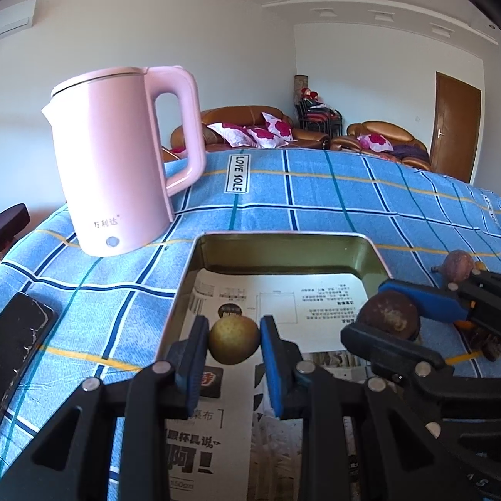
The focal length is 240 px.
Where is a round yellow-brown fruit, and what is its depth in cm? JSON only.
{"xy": [235, 334], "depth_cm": 10.5}
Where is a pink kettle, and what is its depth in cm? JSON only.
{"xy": [102, 119], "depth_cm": 17.8}
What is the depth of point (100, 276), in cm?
22.6
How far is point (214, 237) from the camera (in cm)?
19.8
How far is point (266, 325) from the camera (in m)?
0.11
